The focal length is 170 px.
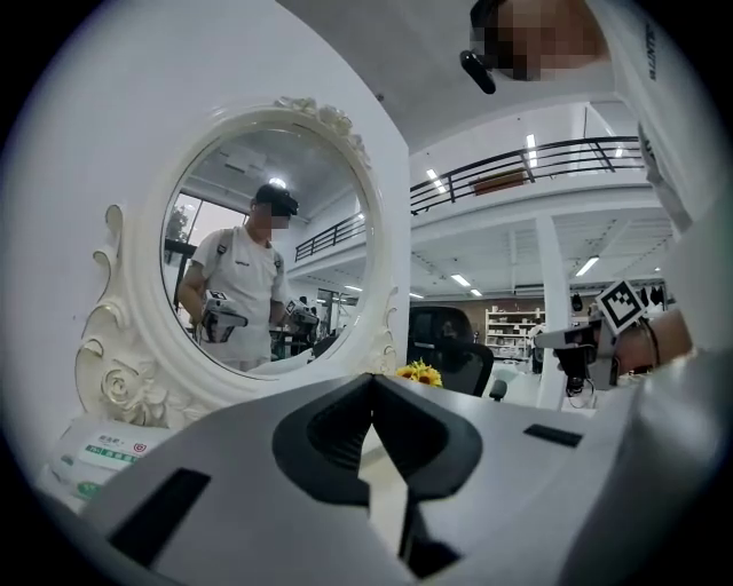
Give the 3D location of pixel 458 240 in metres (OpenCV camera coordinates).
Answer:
(1.459, -0.864, 2.620)

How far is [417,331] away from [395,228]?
433mm

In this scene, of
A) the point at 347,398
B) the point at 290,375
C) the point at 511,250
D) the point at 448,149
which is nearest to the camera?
the point at 347,398

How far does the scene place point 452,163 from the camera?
3.32 m

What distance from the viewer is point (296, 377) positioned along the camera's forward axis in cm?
25.7

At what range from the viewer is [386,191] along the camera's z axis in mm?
539

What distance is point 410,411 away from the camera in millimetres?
69

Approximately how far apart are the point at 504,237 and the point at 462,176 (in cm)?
133.2

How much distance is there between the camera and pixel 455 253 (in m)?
3.26

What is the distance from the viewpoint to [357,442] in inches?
3.20

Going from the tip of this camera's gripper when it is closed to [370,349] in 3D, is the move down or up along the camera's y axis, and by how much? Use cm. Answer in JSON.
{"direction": "down", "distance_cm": 9.0}

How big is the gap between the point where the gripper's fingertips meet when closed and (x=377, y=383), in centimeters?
1.4

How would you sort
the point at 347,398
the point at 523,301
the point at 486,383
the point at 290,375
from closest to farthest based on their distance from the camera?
1. the point at 347,398
2. the point at 290,375
3. the point at 486,383
4. the point at 523,301

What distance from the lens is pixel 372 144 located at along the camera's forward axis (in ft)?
1.60

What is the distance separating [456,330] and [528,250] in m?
3.50

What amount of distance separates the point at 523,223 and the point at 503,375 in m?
2.43

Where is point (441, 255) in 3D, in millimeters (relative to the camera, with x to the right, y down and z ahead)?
(1489, -782, 3437)

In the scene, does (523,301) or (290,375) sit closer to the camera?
(290,375)

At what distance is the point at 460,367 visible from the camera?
61.8 cm

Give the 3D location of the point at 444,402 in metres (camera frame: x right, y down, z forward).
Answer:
(0.034, 0.050, 0.068)

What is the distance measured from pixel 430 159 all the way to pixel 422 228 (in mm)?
2455

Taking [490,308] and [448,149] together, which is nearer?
[448,149]

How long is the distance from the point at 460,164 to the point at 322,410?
492.2 cm

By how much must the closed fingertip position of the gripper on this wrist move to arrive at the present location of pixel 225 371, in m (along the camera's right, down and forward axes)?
(-0.228, 0.066, 0.093)

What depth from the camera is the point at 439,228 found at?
2507 millimetres

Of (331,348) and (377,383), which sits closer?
(377,383)

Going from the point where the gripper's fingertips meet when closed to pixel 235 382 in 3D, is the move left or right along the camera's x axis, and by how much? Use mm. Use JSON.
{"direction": "left", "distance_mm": 206}
